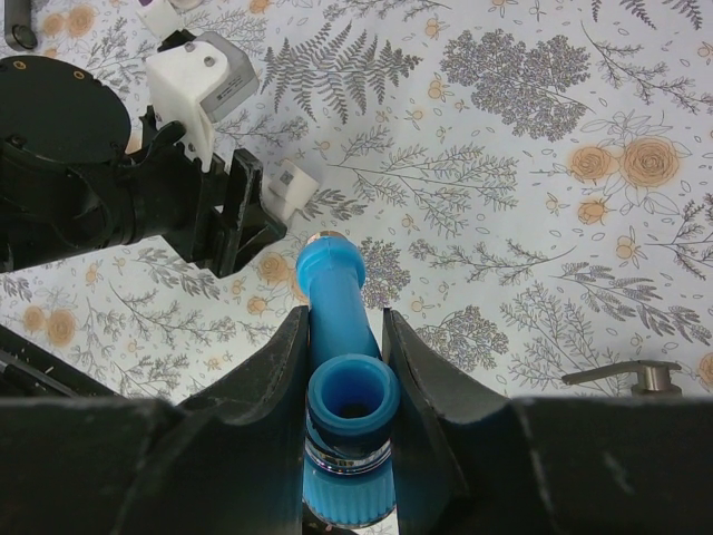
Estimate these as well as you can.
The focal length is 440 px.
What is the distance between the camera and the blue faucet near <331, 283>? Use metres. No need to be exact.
0.15m

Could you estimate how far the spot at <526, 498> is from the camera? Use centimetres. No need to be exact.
4cm

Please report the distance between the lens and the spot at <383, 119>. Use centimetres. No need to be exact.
39cm

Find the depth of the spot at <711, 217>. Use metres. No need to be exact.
0.32m

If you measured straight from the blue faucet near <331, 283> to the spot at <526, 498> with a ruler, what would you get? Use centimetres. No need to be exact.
12cm

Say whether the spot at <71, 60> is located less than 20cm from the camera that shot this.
No

